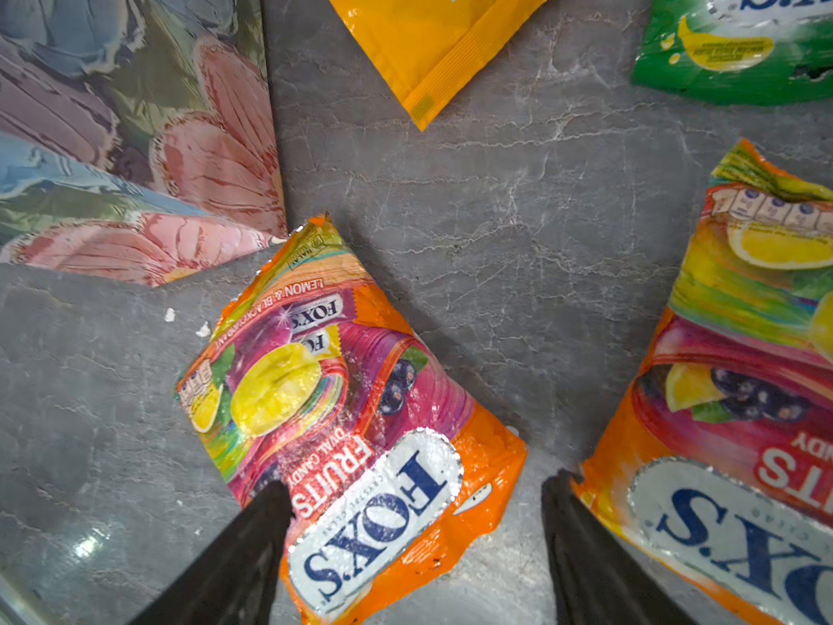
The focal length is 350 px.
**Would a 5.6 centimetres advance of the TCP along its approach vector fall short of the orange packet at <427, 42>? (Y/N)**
Y.

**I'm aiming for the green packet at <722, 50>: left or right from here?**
Right.

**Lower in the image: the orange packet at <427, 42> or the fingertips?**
The fingertips.

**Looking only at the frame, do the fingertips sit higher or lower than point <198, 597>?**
Higher.

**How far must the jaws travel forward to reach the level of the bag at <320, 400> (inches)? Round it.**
Approx. 2 inches.

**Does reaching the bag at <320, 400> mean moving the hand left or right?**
Left.

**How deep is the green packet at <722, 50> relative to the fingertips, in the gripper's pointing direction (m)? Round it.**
Approx. 0.11 metres.

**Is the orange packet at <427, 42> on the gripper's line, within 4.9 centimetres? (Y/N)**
N.

